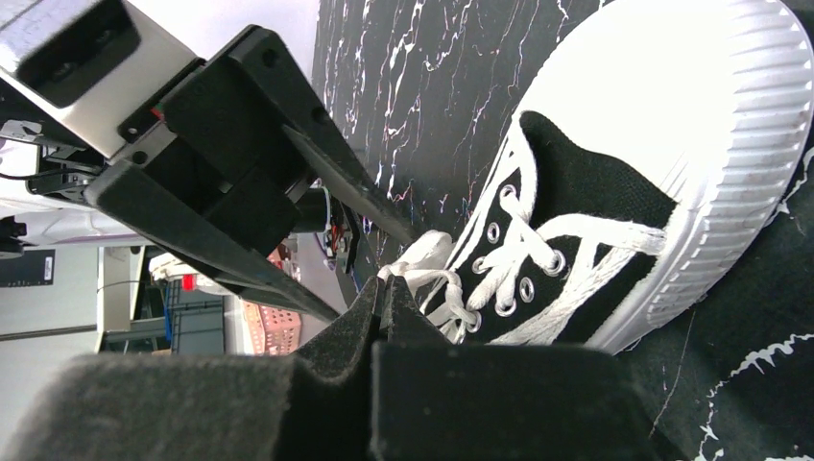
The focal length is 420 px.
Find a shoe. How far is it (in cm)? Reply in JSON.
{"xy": [651, 149], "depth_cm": 11.0}
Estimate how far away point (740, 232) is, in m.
0.114
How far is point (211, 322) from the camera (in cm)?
325.4
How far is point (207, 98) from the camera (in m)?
0.180
